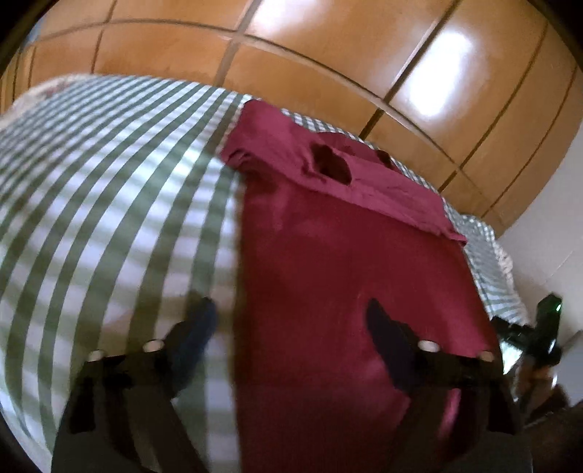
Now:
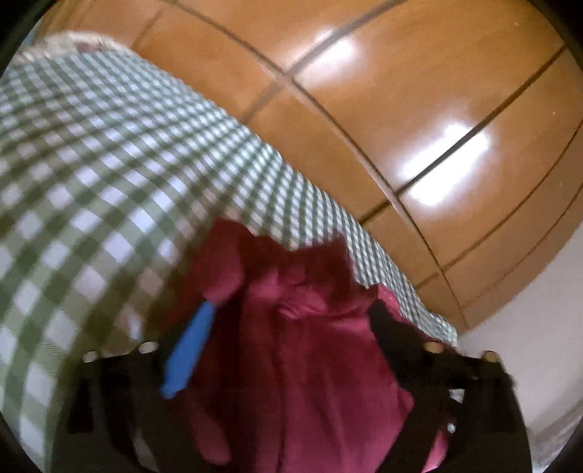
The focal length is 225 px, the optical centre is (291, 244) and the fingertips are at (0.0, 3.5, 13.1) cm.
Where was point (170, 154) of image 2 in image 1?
[147, 134]
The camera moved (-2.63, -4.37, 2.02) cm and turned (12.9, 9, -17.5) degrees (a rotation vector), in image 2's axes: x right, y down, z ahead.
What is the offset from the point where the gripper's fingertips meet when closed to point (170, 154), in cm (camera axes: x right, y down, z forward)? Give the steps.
Same point in image 1: (147, 134)
Lens distortion: too large to triangulate
Depth by eye: about 18.6 cm
Right of the camera: about -11.9 cm
Down from the camera: about -8.9 cm
From the fingertips = (right, down, depth) - fingertips = (-11.9, -8.9, 18.6) - (0.0, 3.5, 13.1) = (-11.9, -12.4, 5.5) cm
Would the fingertips close on that exact spot? no
